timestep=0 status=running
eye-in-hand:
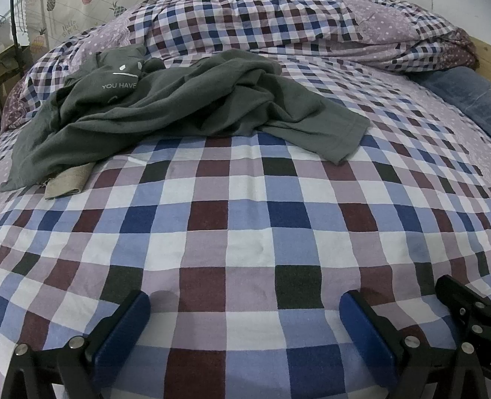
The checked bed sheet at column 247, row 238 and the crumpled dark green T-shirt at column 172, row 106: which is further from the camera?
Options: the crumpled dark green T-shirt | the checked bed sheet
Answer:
the crumpled dark green T-shirt
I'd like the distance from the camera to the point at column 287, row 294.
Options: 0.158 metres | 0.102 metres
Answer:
0.102 metres
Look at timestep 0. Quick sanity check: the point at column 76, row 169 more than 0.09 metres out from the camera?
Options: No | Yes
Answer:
Yes
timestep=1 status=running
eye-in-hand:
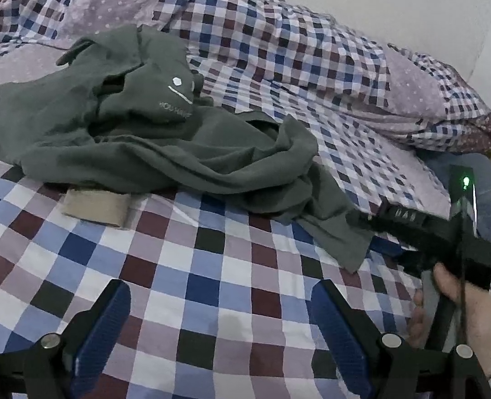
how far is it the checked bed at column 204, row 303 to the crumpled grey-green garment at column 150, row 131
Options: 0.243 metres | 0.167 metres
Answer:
0.167 metres
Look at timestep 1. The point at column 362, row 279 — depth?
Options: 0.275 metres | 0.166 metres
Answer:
0.275 metres
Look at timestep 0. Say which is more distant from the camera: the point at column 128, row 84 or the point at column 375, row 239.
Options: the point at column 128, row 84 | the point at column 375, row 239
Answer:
the point at column 128, row 84
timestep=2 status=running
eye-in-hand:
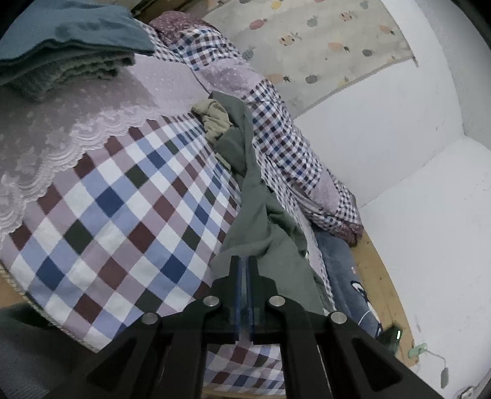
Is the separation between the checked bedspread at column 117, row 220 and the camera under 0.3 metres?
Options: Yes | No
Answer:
Yes
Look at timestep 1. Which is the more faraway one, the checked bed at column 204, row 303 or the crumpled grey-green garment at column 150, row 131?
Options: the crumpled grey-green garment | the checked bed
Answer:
the crumpled grey-green garment
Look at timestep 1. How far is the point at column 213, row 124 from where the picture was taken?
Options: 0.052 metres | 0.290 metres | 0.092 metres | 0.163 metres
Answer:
0.290 metres
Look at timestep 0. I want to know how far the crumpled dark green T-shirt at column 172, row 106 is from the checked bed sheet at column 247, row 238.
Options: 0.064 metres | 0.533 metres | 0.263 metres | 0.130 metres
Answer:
0.130 metres
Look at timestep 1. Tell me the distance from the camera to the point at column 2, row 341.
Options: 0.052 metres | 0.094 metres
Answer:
0.094 metres
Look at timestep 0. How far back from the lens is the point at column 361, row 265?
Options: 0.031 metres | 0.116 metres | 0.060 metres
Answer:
0.116 metres
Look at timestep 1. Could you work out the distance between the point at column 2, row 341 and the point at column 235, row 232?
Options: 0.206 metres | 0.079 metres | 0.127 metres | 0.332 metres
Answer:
0.206 metres
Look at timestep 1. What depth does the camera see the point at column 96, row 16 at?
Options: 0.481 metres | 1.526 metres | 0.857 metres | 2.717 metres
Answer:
0.481 metres
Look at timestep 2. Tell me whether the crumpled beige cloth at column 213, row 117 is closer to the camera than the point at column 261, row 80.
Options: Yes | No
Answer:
Yes
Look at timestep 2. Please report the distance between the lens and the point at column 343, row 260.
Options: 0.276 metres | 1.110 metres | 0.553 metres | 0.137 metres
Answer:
1.110 metres
